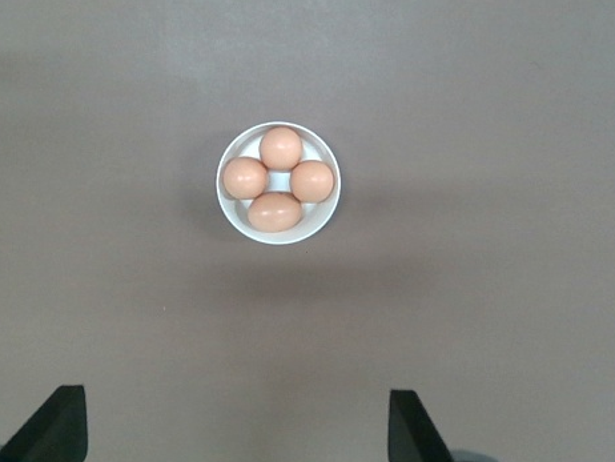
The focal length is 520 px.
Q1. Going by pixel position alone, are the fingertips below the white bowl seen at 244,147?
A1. Yes.

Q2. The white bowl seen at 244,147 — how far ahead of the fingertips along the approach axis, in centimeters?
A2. Roughly 36.9 centimeters.

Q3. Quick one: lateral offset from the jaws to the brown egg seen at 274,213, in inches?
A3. Right 0.5 inches.

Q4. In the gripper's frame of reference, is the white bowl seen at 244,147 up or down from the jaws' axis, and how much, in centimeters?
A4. Up 8.4 centimeters.

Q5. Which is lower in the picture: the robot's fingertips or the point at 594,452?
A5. The point at 594,452.

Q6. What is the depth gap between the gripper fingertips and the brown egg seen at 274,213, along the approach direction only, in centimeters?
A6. Roughly 34.5 centimeters.

